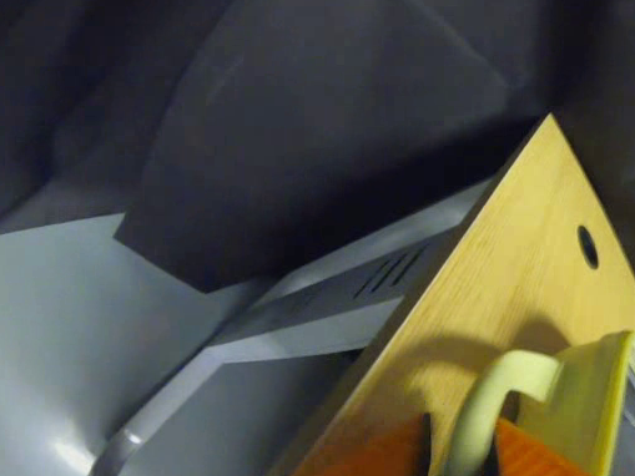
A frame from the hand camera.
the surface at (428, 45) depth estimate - 0.416 m
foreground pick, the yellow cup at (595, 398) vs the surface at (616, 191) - the yellow cup at (595, 398)
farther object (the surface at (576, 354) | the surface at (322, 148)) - the surface at (322, 148)
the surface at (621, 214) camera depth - 0.417 m
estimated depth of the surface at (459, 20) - 0.379 m
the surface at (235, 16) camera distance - 0.432 m
